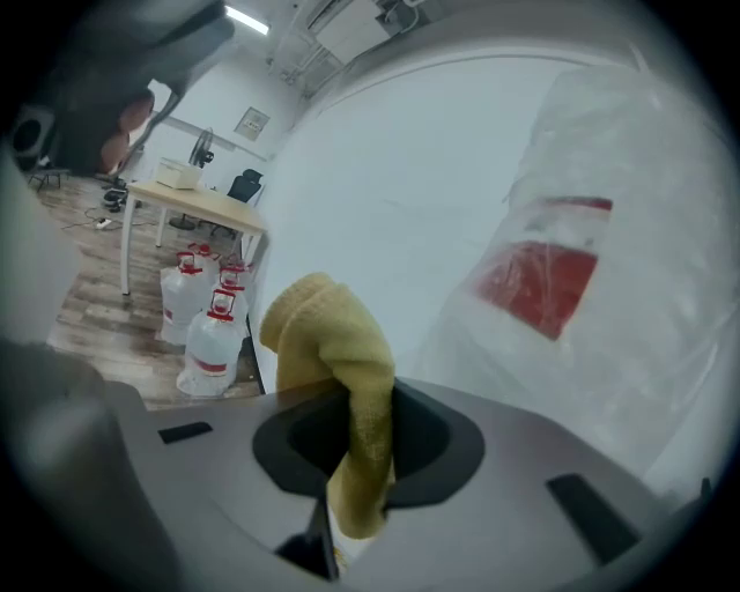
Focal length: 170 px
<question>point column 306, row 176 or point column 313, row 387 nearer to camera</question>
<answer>Closer: point column 313, row 387</answer>
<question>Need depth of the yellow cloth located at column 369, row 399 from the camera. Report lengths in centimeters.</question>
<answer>It's 7.0 cm away.</answer>
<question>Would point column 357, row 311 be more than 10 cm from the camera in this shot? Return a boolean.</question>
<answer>False</answer>
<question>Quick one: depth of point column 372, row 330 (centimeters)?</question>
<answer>Around 7.7 cm.</answer>
